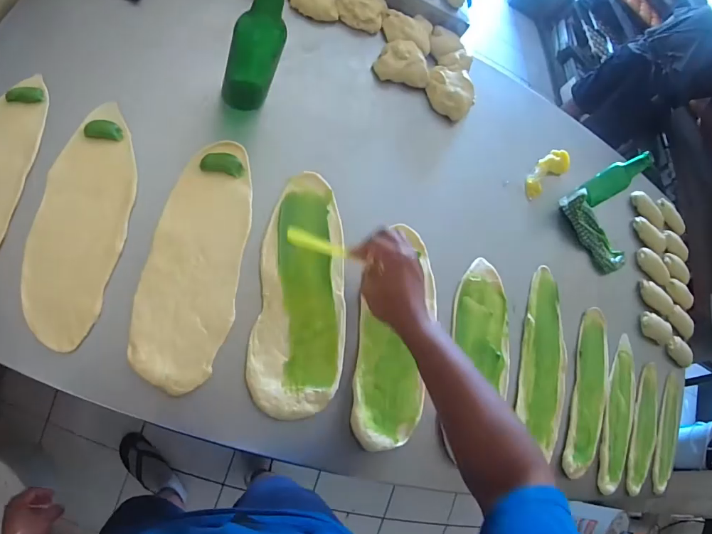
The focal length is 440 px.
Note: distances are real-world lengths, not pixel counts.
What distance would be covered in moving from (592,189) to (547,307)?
34.8cm

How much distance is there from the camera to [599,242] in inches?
36.47

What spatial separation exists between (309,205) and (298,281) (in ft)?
0.37

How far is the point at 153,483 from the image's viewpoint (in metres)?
1.14

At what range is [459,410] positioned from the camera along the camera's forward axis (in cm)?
43.7

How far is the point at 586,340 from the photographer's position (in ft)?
2.82

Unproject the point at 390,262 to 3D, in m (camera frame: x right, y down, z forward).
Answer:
(0.040, -0.005, 0.512)

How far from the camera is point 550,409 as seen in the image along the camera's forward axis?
2.463ft

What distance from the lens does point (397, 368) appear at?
0.63 m

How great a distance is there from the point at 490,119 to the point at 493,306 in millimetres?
399

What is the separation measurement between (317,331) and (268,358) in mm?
75

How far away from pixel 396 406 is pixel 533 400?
0.31m

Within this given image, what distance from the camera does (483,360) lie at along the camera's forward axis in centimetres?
68.8

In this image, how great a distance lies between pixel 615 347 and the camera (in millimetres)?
924

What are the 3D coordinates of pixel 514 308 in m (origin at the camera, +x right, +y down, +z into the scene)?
(0.302, 0.076, 0.779)

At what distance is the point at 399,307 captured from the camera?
1.648 feet

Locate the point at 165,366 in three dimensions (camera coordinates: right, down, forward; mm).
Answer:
(-228, 125, 489)
